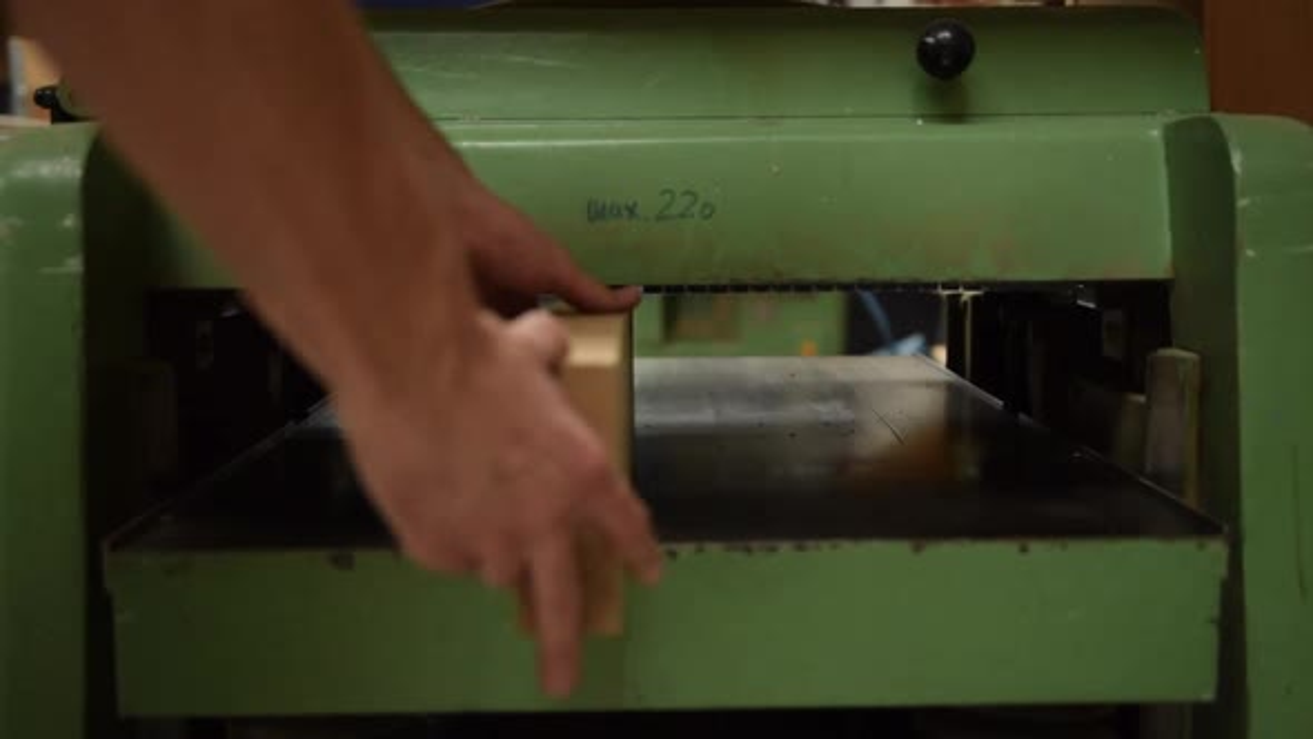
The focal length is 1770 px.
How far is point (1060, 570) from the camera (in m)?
1.019
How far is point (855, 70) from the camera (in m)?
1.286
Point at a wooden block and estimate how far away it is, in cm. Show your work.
Pixel: (615, 430)
Endpoints: (593, 635), (604, 317)
Size in pixels = √((604 − 593)² + (635 − 317)²) = 318 px
Real size ≈ 16.9 cm
Distance from the camera = focal length × real size / size in pixels = 1770 × 16.9 / 318 = 94.1 cm
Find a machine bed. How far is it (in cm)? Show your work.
Pixel: (733, 582)
Endpoints: (119, 599), (1222, 546)
Size in pixels = √((1222 − 119)² + (599 − 546)²) = 1104 px
Real size ≈ 64.1 cm
Distance from the camera = focal length × real size / size in pixels = 1770 × 64.1 / 1104 = 102.8 cm
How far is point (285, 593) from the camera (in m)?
1.014
